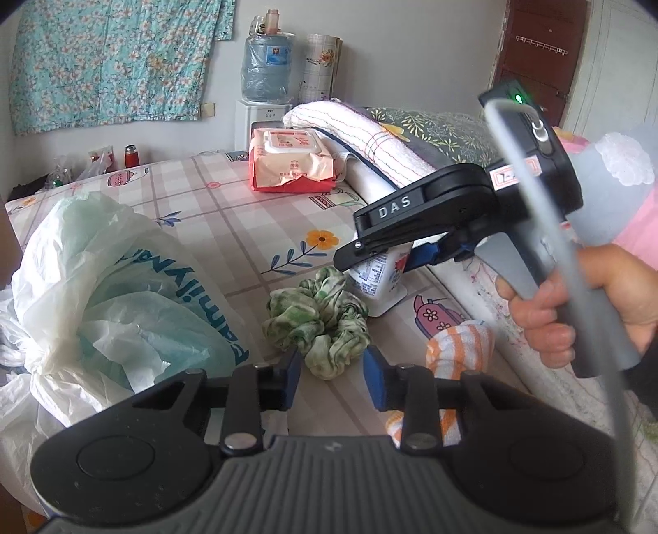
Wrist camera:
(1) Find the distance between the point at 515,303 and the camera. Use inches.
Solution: 6.8in.
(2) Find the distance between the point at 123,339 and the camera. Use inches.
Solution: 4.5in.
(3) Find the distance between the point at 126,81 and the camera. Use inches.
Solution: 42.5in.
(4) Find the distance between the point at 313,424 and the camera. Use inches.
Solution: 7.2in.
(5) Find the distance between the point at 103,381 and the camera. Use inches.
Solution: 4.1in.
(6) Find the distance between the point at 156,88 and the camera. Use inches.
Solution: 47.6in.
